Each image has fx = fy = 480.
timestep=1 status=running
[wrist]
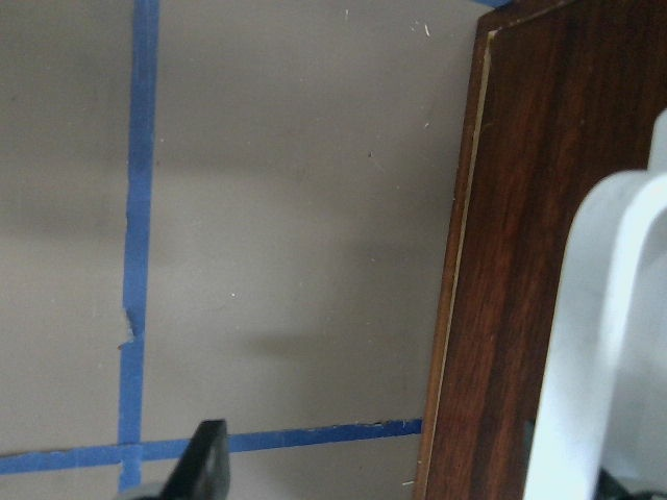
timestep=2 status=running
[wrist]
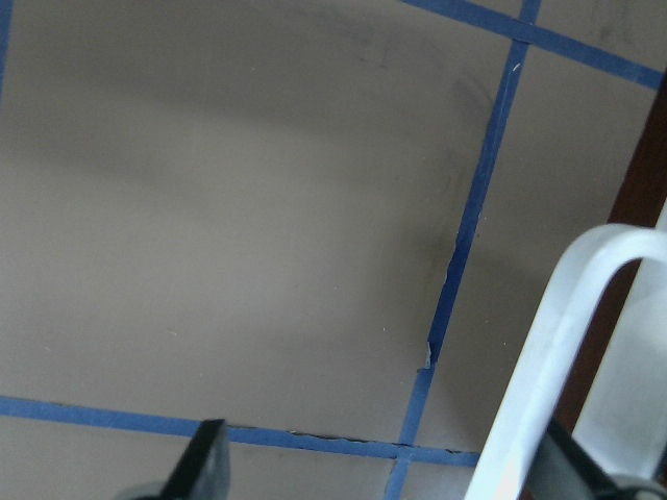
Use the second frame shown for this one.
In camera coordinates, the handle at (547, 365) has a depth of 0.134m.
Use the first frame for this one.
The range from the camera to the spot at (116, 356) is 0.222m.
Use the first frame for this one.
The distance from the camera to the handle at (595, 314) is 0.124m.
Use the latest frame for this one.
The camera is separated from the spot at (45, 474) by 0.251m.
